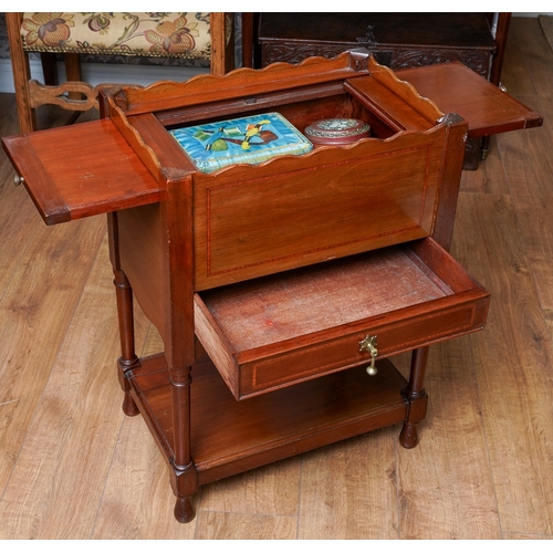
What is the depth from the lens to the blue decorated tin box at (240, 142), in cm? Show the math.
Edge pixels: (169, 131), (312, 148)
Real size across the line of sight: about 27.0 cm
Size in pixels = sqrt((312 - 169)^2 + (148 - 131)^2) = 144 px
Focal length: about 940 px
Depth = focal length * real size / size in pixels = 940 * 27.0 / 144 = 176.2 cm
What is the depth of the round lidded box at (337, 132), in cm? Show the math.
Edge pixels: (304, 132), (370, 129)
Real size across the line of sight: about 13.0 cm
Size in pixels = sqrt((370 - 304)^2 + (132 - 129)^2) = 66 px
Depth = focal length * real size / size in pixels = 940 * 13.0 / 66 = 185.2 cm
